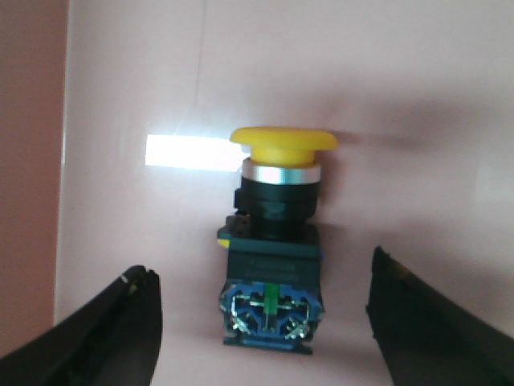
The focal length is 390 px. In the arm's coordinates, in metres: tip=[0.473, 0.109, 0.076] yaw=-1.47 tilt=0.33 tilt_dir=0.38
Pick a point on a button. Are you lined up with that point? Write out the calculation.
Button: at (275, 241)
Spot straight below the gripper: (269, 274)
Offset right in the picture ≈ 0.002 m
Offset up in the picture ≈ 0.011 m
Picture right, in the arm's axes = (cos(yaw), sin(yaw)) = (cos(-1.47), sin(-1.47)) = (0.101, -0.995)
Picture up, in the arm's axes = (-sin(yaw), cos(yaw)) = (0.995, 0.101)
Move = offset right × picture right + offset up × picture up = 0.002 × (0.101, -0.995) + 0.011 × (0.995, 0.101) = (0.011, -0.001) m
New position = tip + move = (0.473, 0.109) + (0.011, -0.001) = (0.484, 0.108) m
Length of the move = √(0.011² + (-0.001)²) = 0.011 m
Lined up (within 0.02 m)? 0.011 < 0.02, so yes
